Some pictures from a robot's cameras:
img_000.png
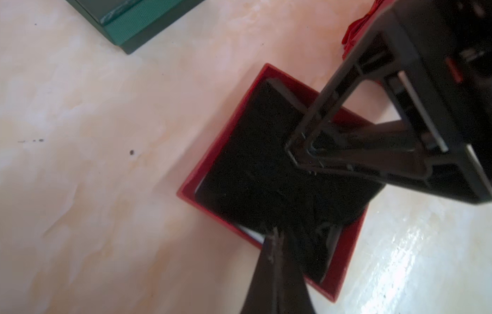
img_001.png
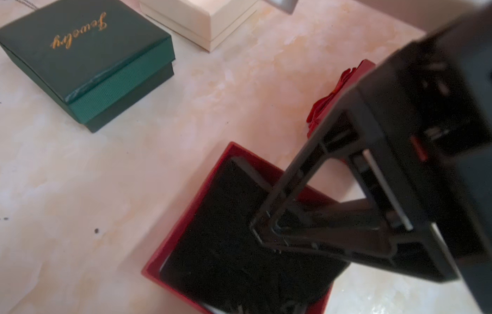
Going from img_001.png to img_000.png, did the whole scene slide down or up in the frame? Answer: Up
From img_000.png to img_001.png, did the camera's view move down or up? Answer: Up
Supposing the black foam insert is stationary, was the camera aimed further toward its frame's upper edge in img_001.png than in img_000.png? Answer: Yes
